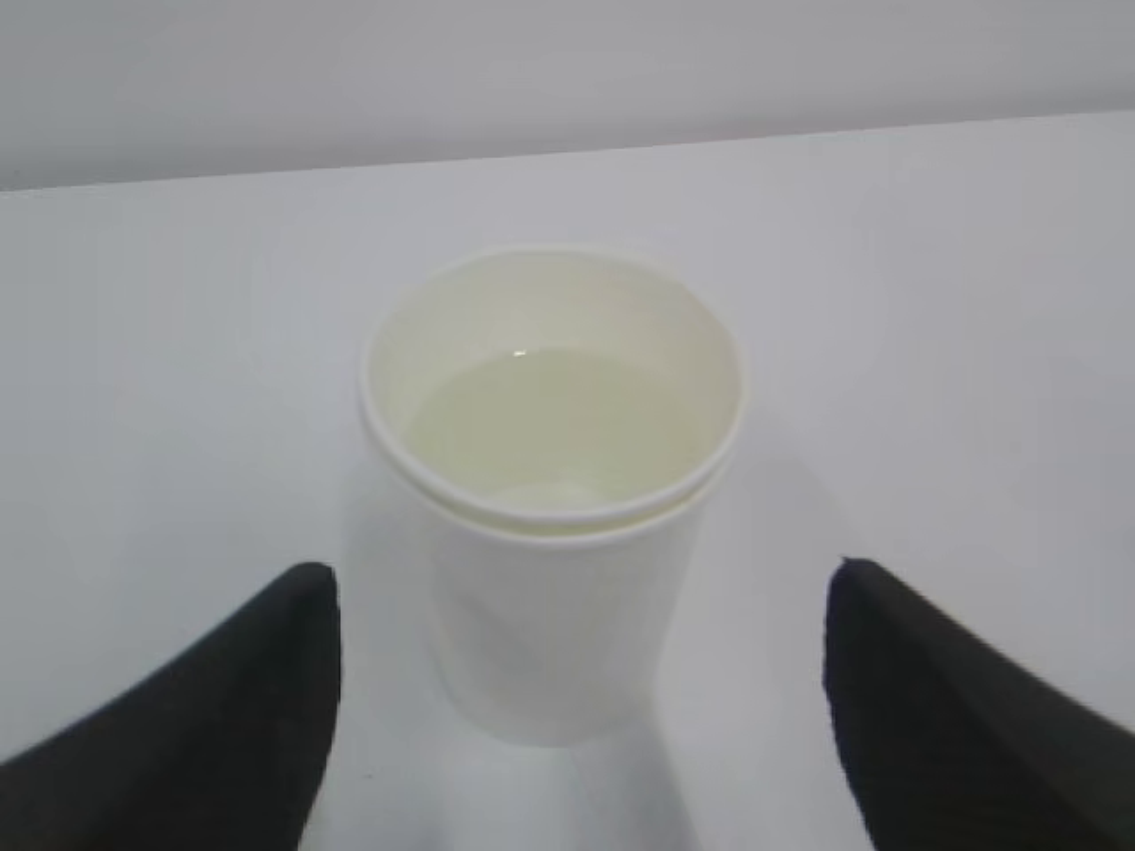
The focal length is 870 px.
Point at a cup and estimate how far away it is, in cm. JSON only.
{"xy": [550, 548], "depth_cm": 13.1}
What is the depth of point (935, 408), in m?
0.274
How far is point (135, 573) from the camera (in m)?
0.220
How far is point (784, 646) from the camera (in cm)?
20.7
